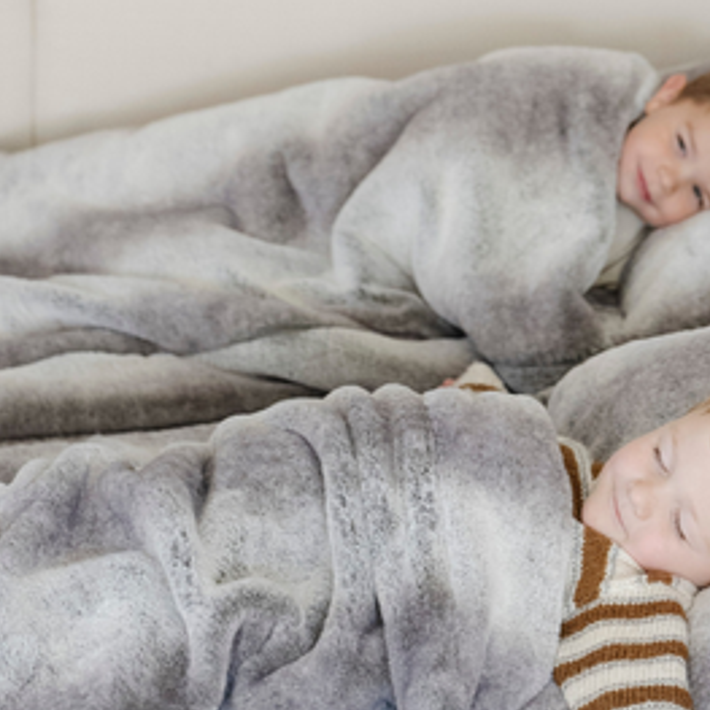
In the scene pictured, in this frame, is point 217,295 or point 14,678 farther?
point 217,295

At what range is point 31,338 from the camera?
183 centimetres

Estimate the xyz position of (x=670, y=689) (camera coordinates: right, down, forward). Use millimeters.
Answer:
(229, 241, 1332)

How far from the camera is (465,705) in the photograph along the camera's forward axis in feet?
4.42

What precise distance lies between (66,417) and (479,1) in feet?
2.52

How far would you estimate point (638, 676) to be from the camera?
1337 millimetres

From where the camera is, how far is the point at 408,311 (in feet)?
6.12

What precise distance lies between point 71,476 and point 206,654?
0.20 meters

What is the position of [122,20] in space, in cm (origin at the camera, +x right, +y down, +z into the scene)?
(-28, -40, 212)

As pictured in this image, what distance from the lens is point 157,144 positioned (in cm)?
199

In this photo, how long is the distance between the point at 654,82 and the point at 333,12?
0.44m

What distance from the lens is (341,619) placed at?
1.36 m

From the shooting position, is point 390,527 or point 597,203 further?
point 597,203

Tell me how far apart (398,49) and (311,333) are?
0.50 metres

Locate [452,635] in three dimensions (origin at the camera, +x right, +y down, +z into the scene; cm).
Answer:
(7, 21, 135)

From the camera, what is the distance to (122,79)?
2.15 metres

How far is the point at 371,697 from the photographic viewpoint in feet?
4.49

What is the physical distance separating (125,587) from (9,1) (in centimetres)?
98

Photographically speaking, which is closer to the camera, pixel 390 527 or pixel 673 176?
pixel 390 527

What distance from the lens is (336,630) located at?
136cm
